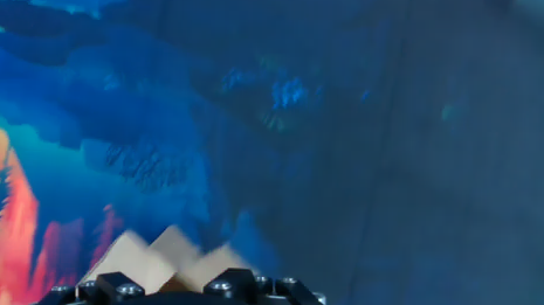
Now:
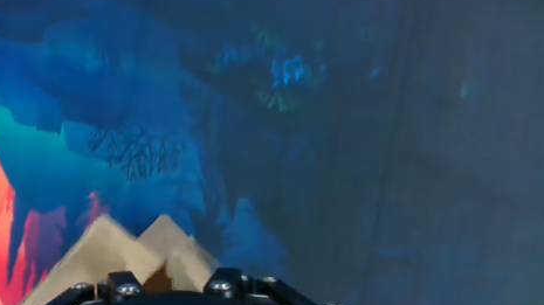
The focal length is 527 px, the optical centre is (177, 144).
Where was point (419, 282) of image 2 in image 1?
[407, 287]
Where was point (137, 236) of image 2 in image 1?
[148, 245]
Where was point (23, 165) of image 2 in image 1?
[46, 178]
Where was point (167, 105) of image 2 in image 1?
[178, 125]
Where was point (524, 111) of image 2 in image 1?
[502, 132]
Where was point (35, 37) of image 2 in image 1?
[58, 62]
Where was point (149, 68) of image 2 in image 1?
[161, 90]
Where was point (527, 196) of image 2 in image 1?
[505, 209]
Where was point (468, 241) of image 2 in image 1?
[451, 250]
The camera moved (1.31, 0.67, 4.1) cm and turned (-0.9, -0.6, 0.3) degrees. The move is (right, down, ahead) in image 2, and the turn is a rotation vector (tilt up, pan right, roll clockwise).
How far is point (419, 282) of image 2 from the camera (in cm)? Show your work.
Same point in image 1: (407, 287)
Lens distortion: small
Corrected for the turn = (407, 287) rotated by (0.9, 0.6, -0.3) degrees = (413, 278)
Parallax in x = 413 - 419 = -6 px, too small to triangulate
Depth ≈ 45.2 cm
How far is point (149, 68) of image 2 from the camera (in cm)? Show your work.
Same point in image 1: (161, 90)
Lens distortion: small
Corrected for the turn = (161, 90) rotated by (0.9, 0.6, -0.3) degrees = (166, 82)
Parallax in x = 166 - 149 = 17 px
Pixels from centre = 166 - 177 = -11 px
Depth = (focal length * move right - pixels from centre * move ahead) / parallax = (527 * 1.31 - (-11) * 4.1) / 17 = (690.37 - (-45.1)) / 17 = 735.47 / 17 = 43.3 cm
